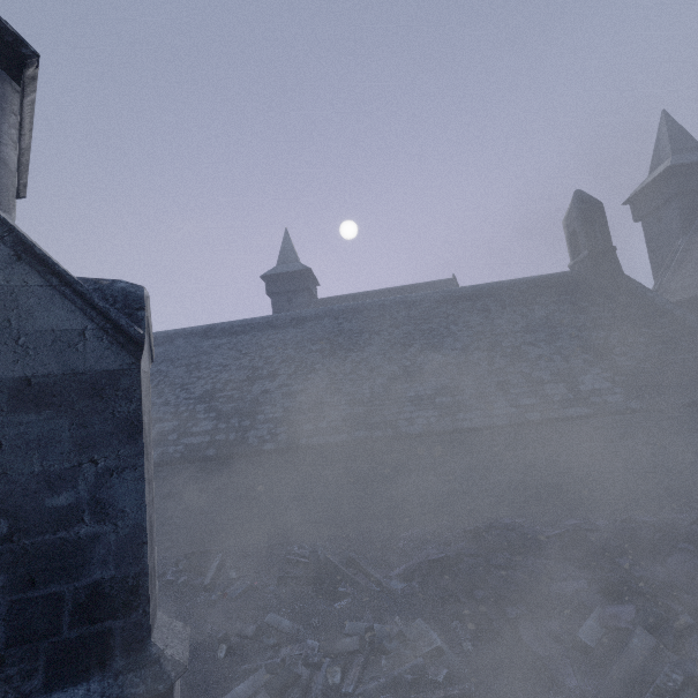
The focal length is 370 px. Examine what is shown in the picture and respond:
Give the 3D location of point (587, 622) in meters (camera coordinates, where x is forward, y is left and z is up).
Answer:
(5.40, -3.50, -4.01)

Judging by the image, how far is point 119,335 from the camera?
3044 millimetres

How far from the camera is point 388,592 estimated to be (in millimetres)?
7616

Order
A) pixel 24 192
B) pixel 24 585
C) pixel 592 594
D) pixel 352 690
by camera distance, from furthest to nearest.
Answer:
pixel 592 594
pixel 24 192
pixel 352 690
pixel 24 585

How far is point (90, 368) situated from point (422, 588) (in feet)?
24.8

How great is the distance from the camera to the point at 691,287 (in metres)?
18.8

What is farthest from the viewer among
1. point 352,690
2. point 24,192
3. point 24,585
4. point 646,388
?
point 646,388

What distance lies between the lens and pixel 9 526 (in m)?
2.61

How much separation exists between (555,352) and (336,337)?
8.95 metres

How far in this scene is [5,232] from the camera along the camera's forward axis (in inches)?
113

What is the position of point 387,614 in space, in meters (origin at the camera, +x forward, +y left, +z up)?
(6.64, -0.68, -4.78)

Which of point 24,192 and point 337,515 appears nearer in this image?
point 24,192

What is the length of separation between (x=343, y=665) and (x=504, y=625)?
253 centimetres

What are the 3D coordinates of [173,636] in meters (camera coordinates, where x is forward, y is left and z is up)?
(3.05, 1.44, -2.36)

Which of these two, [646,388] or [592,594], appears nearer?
[592,594]

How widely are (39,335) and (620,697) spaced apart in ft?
23.0

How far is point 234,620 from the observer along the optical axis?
706 centimetres

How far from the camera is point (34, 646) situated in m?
2.55

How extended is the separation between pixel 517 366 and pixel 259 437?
31.4ft

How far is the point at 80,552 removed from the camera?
2729mm

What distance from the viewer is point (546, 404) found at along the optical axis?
11.8 m

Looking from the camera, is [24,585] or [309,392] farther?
[309,392]

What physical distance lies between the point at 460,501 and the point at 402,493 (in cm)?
182
